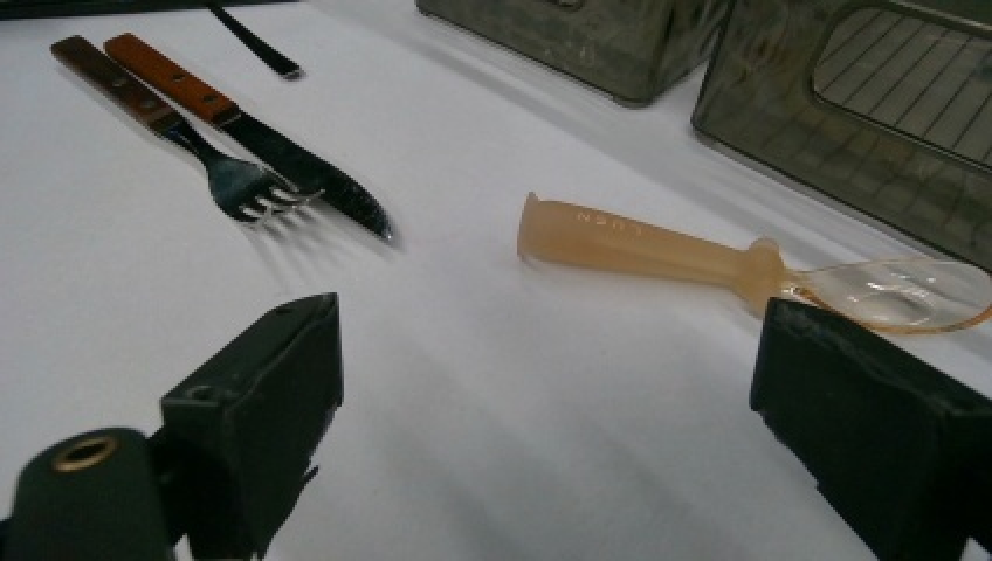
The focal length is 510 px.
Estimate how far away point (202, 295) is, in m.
0.16
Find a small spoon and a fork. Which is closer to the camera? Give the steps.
Small spoon: pixel (920, 295), depth: about 14.7 cm
Fork: pixel (253, 192), depth: about 18.4 cm
Comparison: 14.7 < 18.4
Closer: small spoon
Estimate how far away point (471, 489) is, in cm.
12.1
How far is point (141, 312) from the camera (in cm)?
15.6
